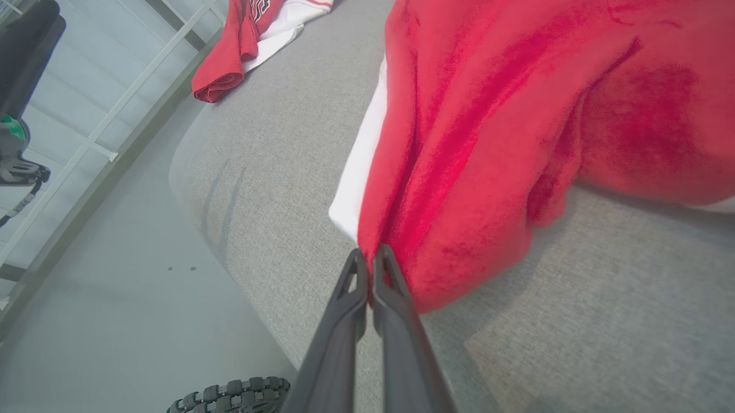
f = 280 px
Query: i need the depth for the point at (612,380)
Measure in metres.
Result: That's 0.099 m.
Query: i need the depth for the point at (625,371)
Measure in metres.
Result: That's 0.098 m.
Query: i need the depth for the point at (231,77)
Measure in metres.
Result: That's 0.363 m.
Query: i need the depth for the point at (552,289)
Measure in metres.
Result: That's 0.121 m.
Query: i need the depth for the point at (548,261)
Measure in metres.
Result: That's 0.126 m.
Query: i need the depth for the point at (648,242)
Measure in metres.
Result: That's 0.108 m.
